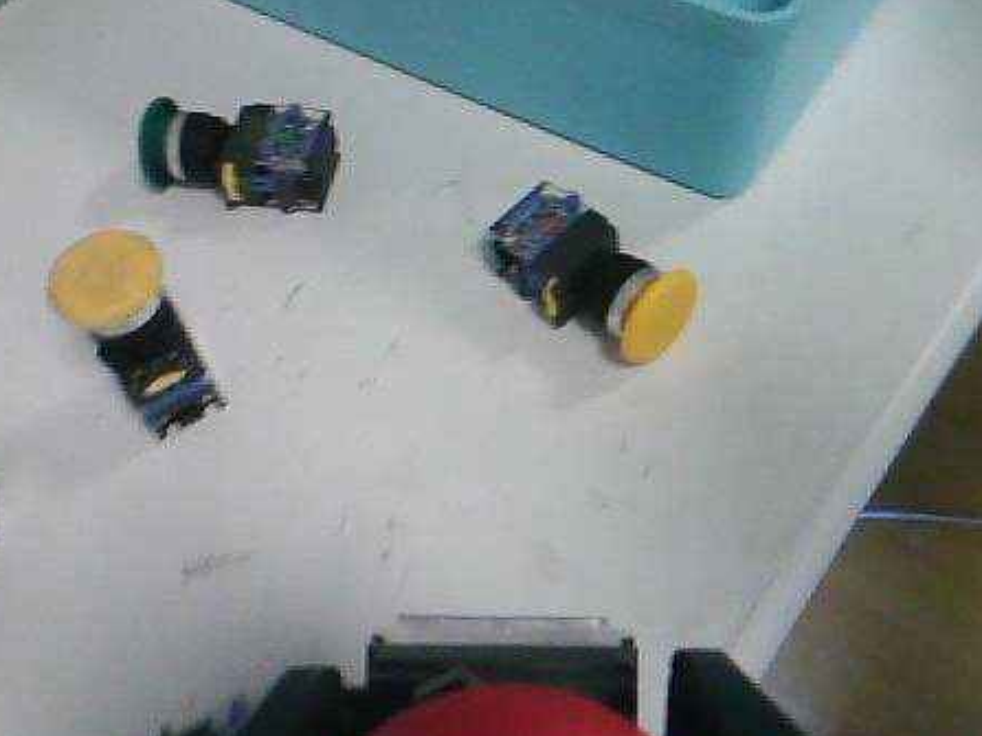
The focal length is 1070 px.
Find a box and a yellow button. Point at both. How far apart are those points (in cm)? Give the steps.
Box: at (671, 42), depth ≈ 37.3 cm
Yellow button: at (104, 282), depth ≈ 34.8 cm
Gap across the image ≈ 20.4 cm
Depth gap = 37.3 − 34.8 = 2.5 cm
Straight-line distance = √(gap across the image² + depth gap²) = √(20.4² + 2.5²) = 20.6 cm
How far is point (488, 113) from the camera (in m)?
0.467
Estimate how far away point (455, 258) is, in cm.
43.2
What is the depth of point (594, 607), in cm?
35.2
